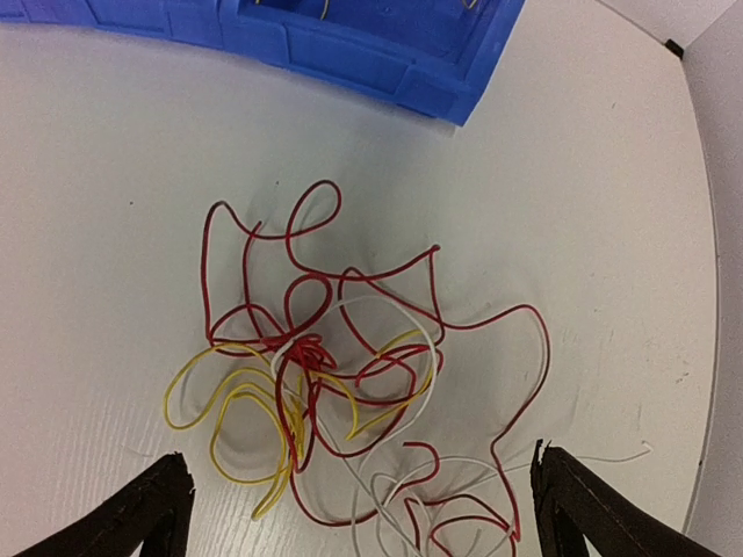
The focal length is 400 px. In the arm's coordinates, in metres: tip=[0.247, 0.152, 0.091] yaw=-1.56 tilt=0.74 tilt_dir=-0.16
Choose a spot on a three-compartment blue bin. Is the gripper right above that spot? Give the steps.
Three-compartment blue bin: at (424, 57)
Where the gripper would land: (331, 436)
Gap right in the picture ~ 0.043 m
Gap up in the picture ~ 0.187 m
Picture right, in the arm's axes = (cos(yaw), sin(yaw)) = (cos(-1.56), sin(-1.56)) = (0.011, -1.000)
Picture up, in the arm's axes = (-sin(yaw), cos(yaw)) = (1.000, 0.011)
Move = gap right * picture right + gap up * picture up = 0.043 * (0.011, -1.000) + 0.187 * (1.000, 0.011) = (0.187, -0.041) m
Goal = tip + move = (0.247, 0.152) + (0.187, -0.041) = (0.434, 0.111) m
Distance to move = sqrt(0.187**2 + (-0.041)**2) = 0.191 m
Lined up (within 0.02 m)? 0.191 >= 0.02, so no
